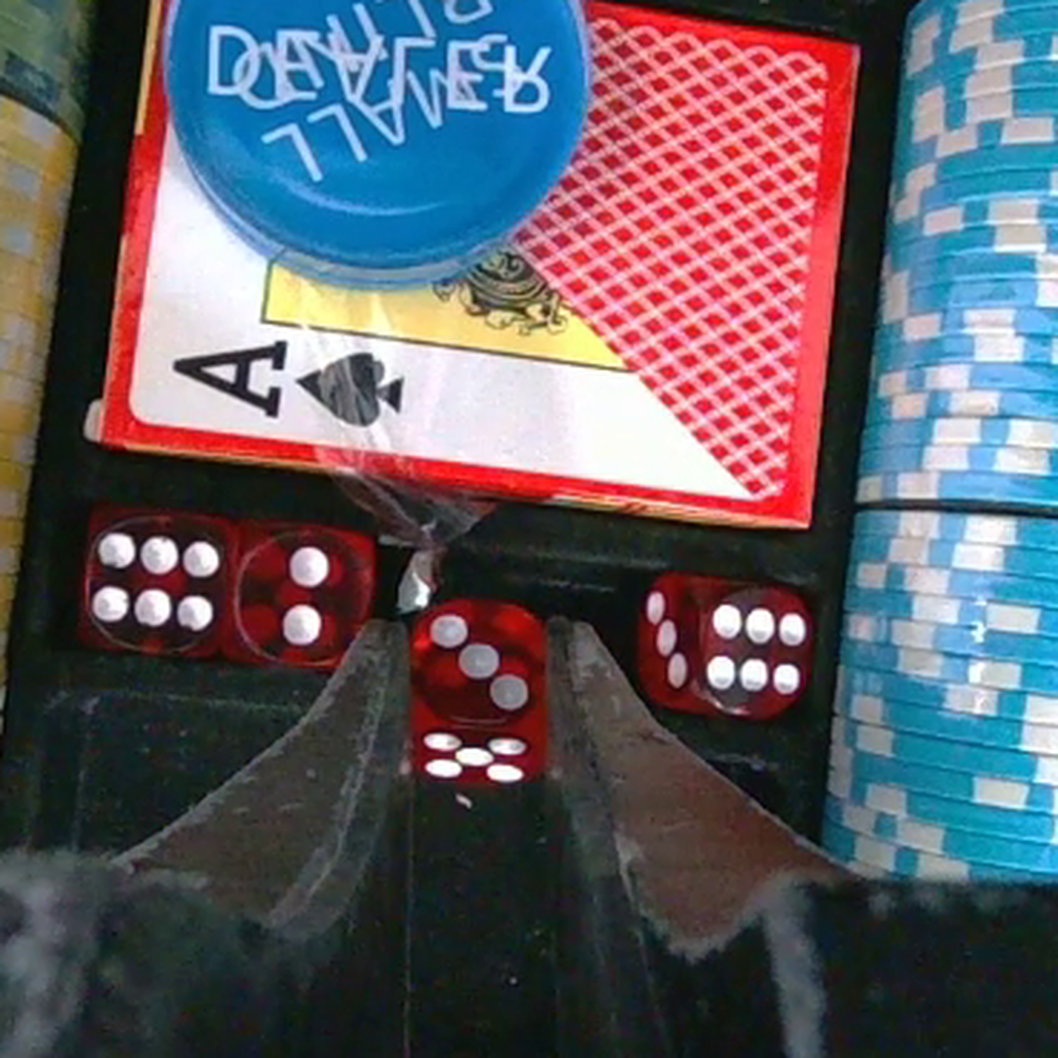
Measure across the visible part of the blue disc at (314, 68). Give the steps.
True span: about 5.0 cm
Opposite edges: (164, 68), (589, 68)
Span in the image = 589 - 164 = 425 px
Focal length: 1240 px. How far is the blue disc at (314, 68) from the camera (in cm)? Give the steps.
Distance from the camera = focal length * true span / span in the image = 1240 * 5.0 / 425 = 14.6 cm
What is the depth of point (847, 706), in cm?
15.8
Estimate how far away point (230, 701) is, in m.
0.158
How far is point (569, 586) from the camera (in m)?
0.164
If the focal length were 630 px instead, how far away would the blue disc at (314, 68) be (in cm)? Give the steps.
Distance from the camera = focal length * true span / span in the image = 630 * 5.0 / 425 = 7.4 cm
